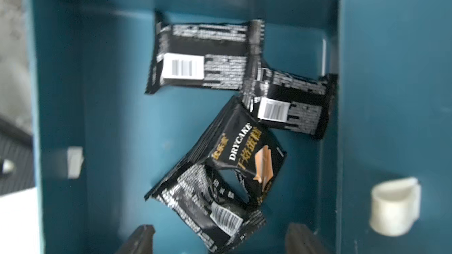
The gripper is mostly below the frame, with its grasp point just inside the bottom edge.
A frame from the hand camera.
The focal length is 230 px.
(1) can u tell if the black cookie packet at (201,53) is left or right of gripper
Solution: left
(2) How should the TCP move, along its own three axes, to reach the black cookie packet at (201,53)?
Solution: 11 mm left, 51 mm up, 98 mm forward
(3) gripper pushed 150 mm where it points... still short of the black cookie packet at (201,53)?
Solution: nope
